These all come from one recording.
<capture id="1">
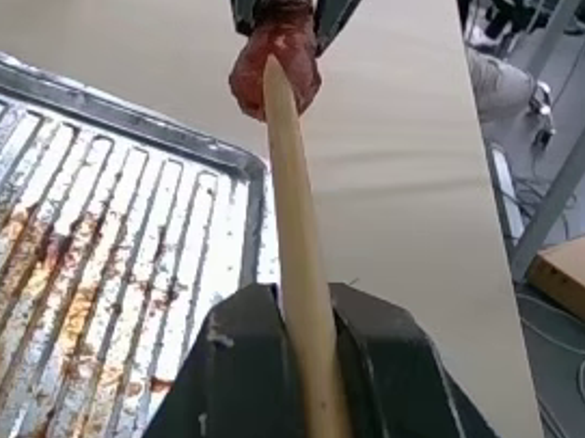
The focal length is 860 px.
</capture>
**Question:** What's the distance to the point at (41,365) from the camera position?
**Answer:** Approximately 19.6 cm.

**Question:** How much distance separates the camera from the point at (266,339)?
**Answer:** Approximately 7.7 cm.

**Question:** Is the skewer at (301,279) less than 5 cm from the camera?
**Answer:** No.

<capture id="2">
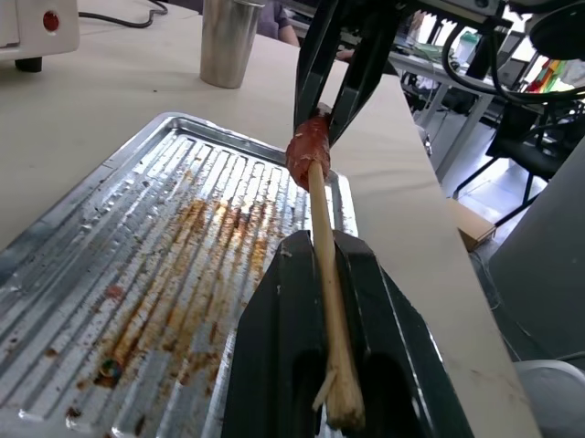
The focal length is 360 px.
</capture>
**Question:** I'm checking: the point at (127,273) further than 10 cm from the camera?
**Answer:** Yes.

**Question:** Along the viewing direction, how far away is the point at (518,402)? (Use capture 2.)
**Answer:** Approximately 15.6 cm.

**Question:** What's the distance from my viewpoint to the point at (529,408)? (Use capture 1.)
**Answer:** Approximately 25.7 cm.

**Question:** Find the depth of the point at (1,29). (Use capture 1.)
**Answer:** Approximately 37.6 cm.

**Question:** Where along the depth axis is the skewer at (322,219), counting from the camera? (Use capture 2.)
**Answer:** Approximately 9.8 cm.

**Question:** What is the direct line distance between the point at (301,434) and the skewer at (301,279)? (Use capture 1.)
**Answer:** Approximately 2.7 cm.

